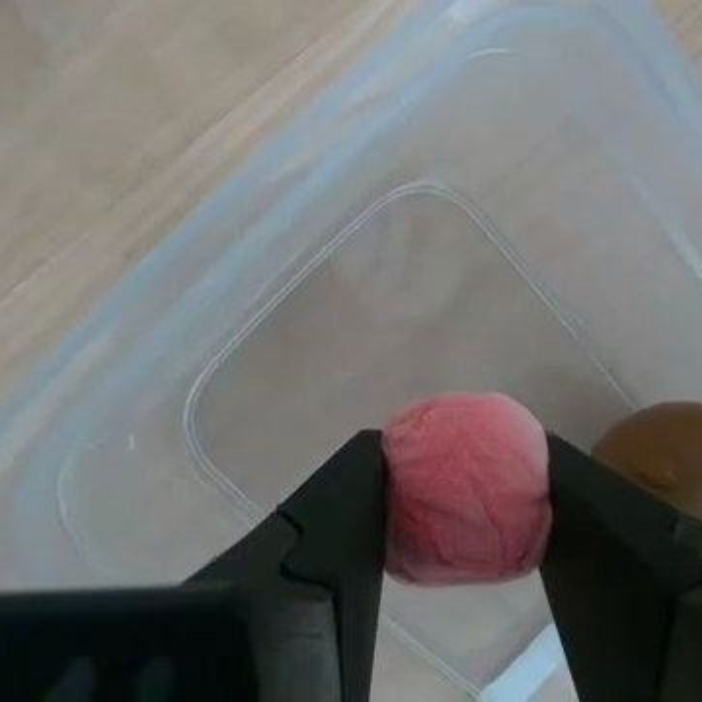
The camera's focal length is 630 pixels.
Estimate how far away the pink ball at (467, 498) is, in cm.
9.0
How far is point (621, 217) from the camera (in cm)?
15.4
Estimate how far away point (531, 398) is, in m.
0.154
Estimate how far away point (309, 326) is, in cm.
13.5
